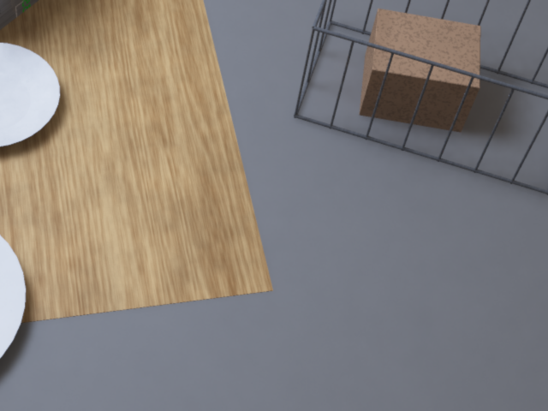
Which of the surface at x=32, y=193 and the surface at x=365, y=19 is at the front, depth-wise? -> the surface at x=32, y=193
is the surface at x=37, y=117 closer than 1.8 meters to the camera
Yes or no? -> yes
Can you tell if the box seen at x=413, y=74 is more than 3 meters away from the camera? Yes or no? -> no
How far into the scene is the surface at x=491, y=172, counting from the camera? Give it in metres. -> 1.32 meters
What's the depth to the surface at x=474, y=176? Give it in metres. -> 1.31 meters
Judging from the image, how far is the box seen at x=413, y=74 from the surface at x=37, y=117? Give it in metres. -> 0.46 meters
